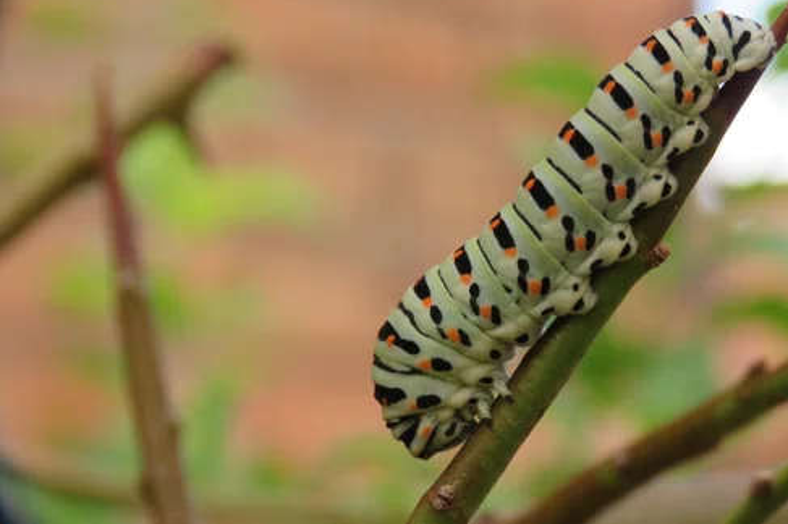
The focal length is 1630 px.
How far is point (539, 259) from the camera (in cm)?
11.6
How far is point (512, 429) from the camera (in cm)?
9.5
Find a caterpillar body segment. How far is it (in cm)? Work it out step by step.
Pixel: (554, 232)
Edge pixels: (389, 426), (735, 18)
Size in the image = √((735 - 389)² + (426 - 18)²) = 535 px
Real size ≈ 3.8 cm
Depth = focal length × real size / size in the image = 1630 × 3.8 / 535 = 11.6 cm
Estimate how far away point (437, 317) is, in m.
0.118
